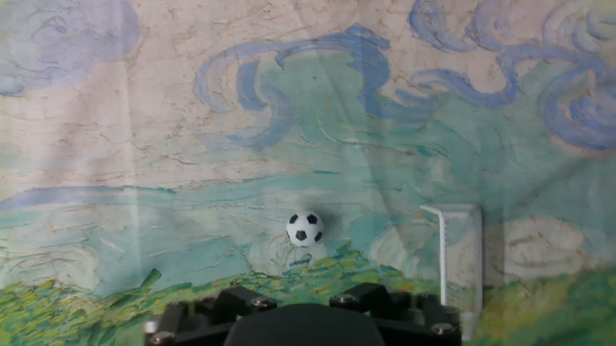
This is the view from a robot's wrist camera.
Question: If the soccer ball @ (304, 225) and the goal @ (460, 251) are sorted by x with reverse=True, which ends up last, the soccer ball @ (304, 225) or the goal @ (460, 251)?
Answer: the soccer ball

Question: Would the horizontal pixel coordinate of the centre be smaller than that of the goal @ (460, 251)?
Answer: yes

